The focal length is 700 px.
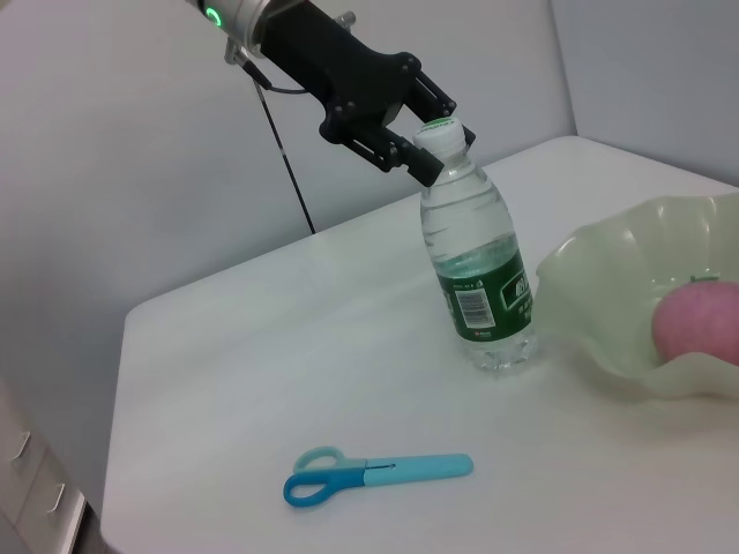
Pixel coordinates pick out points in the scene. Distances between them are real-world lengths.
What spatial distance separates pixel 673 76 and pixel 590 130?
0.603 feet

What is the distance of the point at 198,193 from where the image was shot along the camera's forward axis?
0.82 m

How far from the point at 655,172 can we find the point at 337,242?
13.77 inches

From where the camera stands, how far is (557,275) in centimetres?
50.4

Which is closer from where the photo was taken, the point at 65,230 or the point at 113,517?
the point at 113,517

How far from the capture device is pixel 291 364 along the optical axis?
1.980 ft

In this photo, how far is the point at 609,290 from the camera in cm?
51.8

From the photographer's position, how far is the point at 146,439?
569mm

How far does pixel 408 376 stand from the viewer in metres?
0.54

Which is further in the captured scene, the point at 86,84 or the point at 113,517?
the point at 86,84

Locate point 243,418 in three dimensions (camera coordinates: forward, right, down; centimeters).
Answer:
(55.3, -10.6, 11.0)

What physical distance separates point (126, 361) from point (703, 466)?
536mm

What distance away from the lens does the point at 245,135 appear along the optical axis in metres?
0.81

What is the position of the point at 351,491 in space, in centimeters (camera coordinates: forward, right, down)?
(44.3, -1.6, 13.4)

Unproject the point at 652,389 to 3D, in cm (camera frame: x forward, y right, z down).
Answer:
(40.8, 15.9, 6.4)

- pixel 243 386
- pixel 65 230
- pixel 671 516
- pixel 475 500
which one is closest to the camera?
pixel 671 516

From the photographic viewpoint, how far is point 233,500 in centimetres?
47.0

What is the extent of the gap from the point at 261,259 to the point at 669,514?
576 millimetres

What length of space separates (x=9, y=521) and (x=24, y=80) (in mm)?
1083

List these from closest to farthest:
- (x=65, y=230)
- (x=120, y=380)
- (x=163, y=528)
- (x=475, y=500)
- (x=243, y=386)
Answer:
(x=475, y=500) → (x=163, y=528) → (x=243, y=386) → (x=120, y=380) → (x=65, y=230)

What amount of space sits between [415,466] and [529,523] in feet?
0.27

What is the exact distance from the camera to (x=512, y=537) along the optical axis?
37.6cm

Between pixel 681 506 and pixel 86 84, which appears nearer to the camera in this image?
pixel 681 506
